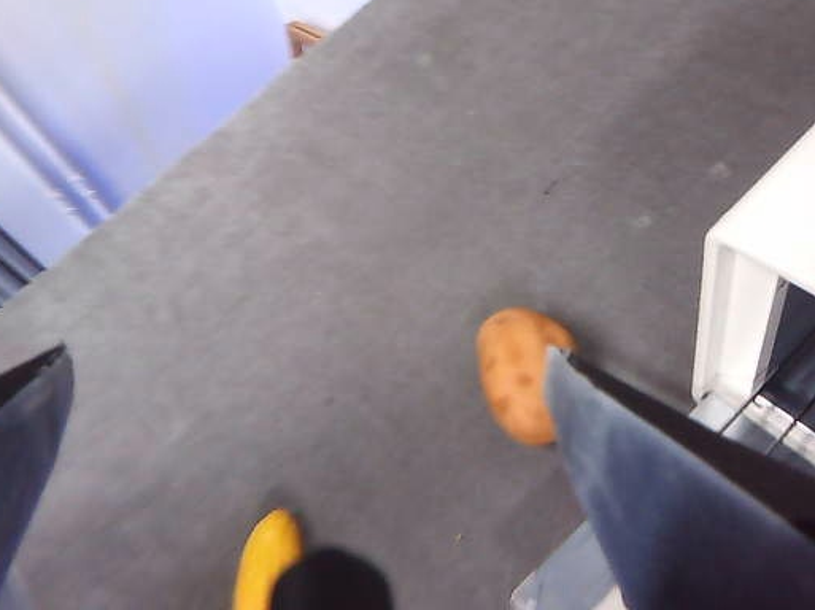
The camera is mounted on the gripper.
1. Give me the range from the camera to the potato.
437 mm
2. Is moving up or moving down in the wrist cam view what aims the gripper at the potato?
Down
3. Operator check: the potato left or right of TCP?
Right
